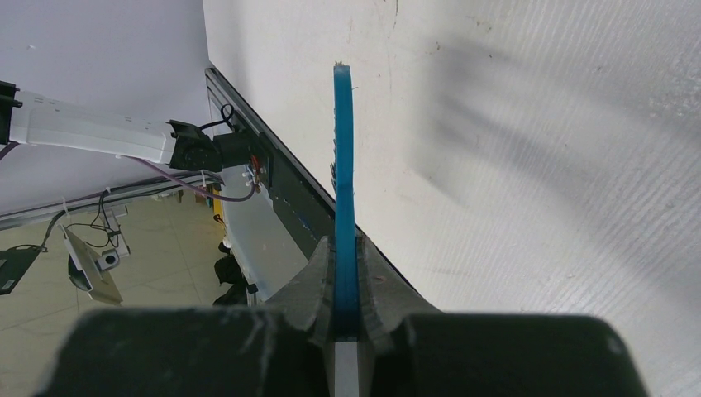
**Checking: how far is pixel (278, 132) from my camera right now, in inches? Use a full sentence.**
The z-distance from the camera to pixel (278, 132) is 21.7 inches.

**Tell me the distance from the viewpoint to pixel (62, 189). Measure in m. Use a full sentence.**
Seen from the camera, pixel (62, 189) lies at a depth of 0.841 meters.

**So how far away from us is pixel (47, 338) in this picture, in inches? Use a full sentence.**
From where the picture was taken, pixel (47, 338) is about 96.6 inches away.

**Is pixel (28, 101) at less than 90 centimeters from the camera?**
yes

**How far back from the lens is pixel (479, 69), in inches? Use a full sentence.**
Pixel (479, 69) lies at roughly 9.0 inches from the camera.

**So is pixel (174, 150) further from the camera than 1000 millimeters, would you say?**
no

